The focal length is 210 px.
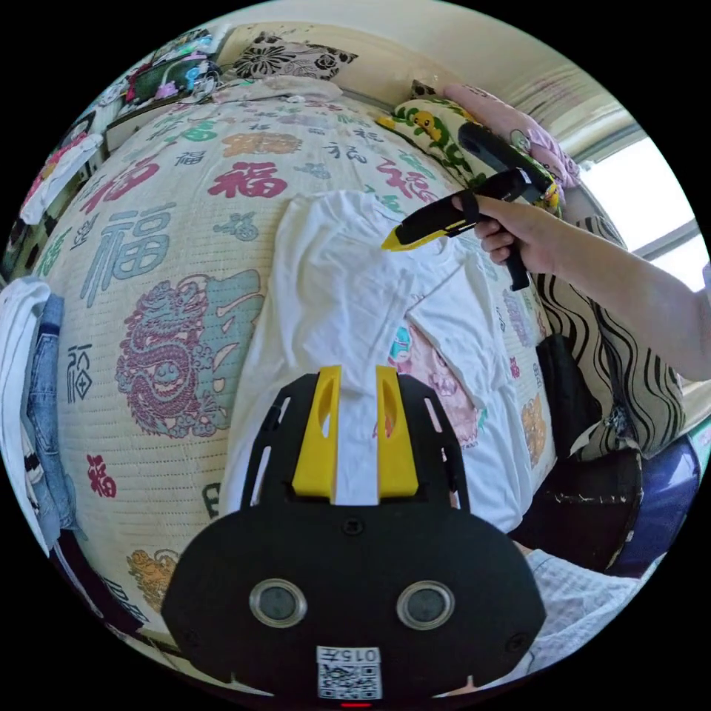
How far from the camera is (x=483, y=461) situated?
0.281 meters

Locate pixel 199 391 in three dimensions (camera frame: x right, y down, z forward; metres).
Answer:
(-0.150, 0.027, 0.163)

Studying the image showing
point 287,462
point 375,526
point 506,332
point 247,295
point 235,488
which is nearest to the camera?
point 375,526

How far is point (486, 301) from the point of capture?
1.174ft

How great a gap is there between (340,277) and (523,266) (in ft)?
0.745

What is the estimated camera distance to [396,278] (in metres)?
0.285

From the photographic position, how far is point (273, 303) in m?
0.211

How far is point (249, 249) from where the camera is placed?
0.695 ft

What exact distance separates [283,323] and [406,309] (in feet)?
0.543

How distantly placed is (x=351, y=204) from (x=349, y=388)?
1.007ft

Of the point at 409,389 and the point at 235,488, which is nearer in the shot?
the point at 409,389

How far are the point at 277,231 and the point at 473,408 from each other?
1.256ft

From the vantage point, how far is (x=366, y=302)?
25.5 cm

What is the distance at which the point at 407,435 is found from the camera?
7.8cm

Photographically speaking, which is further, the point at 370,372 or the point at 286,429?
the point at 370,372

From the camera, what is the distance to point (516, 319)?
451 millimetres

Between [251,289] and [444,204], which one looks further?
[251,289]

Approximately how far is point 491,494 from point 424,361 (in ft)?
0.909

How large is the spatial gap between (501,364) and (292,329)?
1.190ft

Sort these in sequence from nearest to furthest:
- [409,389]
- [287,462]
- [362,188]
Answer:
[287,462], [409,389], [362,188]

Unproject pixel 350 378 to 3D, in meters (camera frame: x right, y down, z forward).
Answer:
(-0.007, 0.017, 0.225)

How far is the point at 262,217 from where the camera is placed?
22.8 cm

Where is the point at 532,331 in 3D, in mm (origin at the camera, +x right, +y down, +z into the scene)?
(541, -97, 506)
